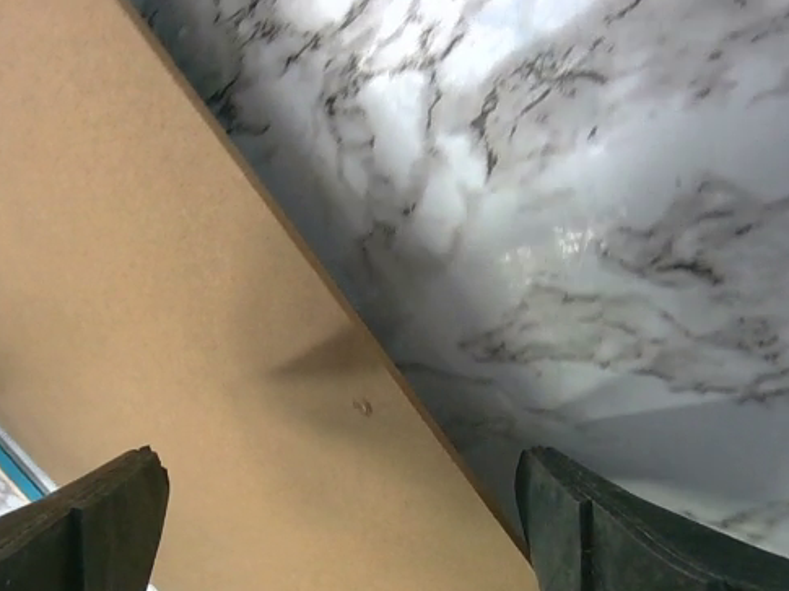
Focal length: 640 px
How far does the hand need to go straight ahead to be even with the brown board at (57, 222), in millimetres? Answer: Something like 75 millimetres.
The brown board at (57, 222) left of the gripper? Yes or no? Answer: Yes.
